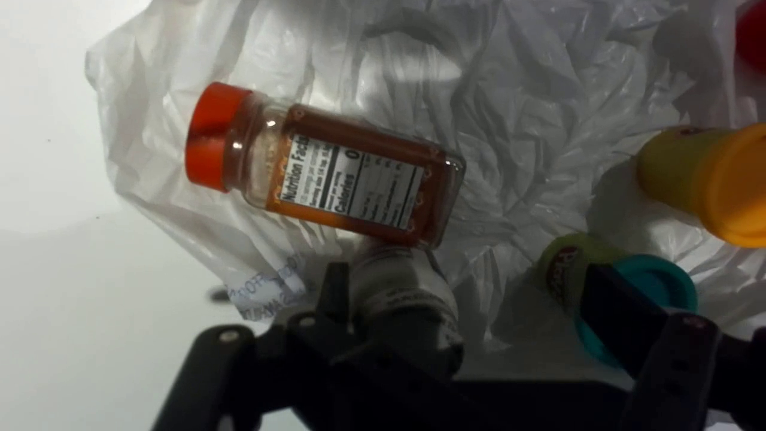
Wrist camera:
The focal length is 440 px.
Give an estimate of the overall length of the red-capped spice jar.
Approximately 4.2 inches.
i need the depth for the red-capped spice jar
Approximately 6.7 inches.
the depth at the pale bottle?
Approximately 6.2 inches.
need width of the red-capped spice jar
Approximately 1.7 inches.
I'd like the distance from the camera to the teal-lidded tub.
Approximately 7.3 inches.
